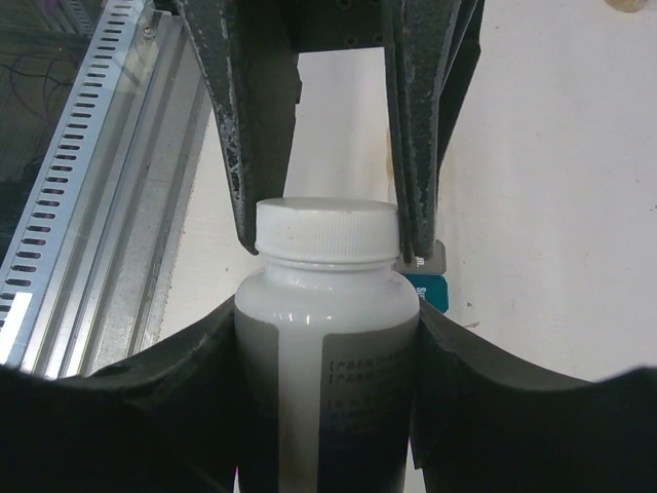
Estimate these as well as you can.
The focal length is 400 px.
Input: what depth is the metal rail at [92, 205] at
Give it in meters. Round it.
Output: 0.32 meters
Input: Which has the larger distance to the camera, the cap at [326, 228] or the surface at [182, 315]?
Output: the surface at [182, 315]
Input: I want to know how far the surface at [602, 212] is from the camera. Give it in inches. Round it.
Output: 14 inches
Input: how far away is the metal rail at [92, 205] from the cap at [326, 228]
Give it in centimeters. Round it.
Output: 30 centimeters
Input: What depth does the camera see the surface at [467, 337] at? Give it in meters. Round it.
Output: 0.09 meters
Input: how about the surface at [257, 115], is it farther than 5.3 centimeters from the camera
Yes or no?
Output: yes
